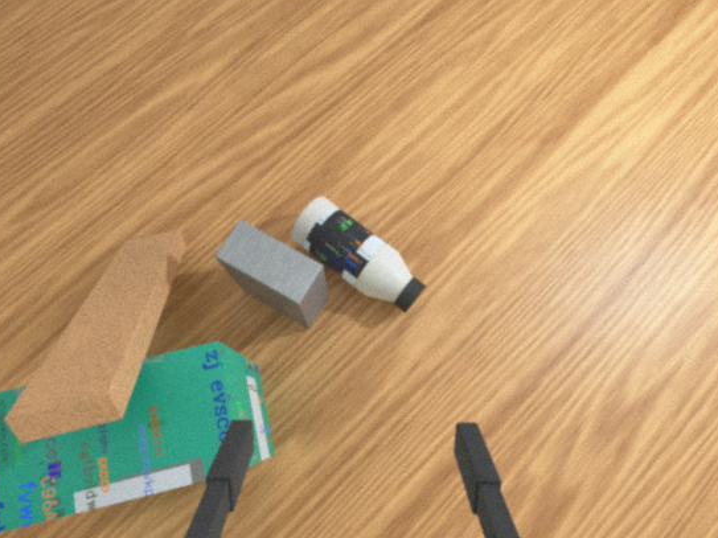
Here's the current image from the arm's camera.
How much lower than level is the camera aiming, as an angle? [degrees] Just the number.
72
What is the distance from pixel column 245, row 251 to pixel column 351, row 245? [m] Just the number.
0.095
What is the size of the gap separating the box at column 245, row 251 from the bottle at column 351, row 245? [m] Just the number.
0.019
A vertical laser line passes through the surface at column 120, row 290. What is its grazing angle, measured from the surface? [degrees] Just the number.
44
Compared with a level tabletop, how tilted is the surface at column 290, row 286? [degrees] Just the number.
0
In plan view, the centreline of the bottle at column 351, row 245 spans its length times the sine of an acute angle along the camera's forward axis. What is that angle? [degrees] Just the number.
38
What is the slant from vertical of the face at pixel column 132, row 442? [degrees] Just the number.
90
